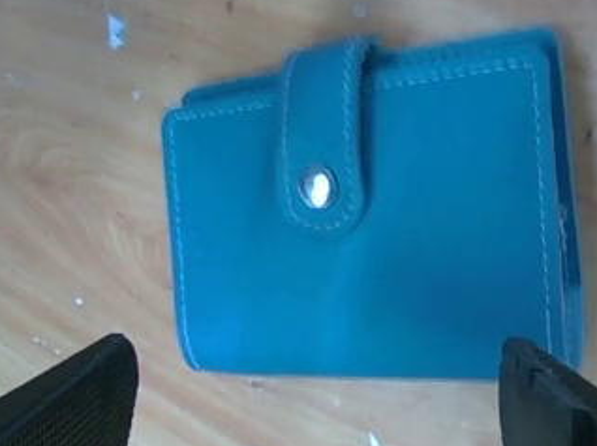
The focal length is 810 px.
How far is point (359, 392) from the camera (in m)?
0.215
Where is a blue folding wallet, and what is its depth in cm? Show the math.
Position in the image: (370, 167)
Edges: (360, 38), (383, 376)
Size in pixels = √((383 − 360)² + (376 − 38)²) = 339 px
Actual size ≈ 7.9 cm
Depth = focal length × actual size / size in pixels = 810 × 7.9 / 339 = 18.9 cm
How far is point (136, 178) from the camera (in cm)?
24.2
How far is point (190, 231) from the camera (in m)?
0.212
